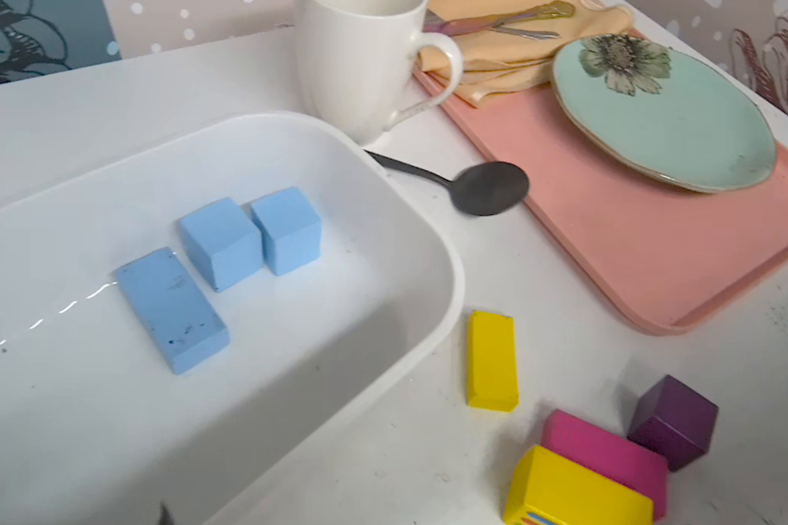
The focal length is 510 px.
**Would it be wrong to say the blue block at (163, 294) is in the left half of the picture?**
no

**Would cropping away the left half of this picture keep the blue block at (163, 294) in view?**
no

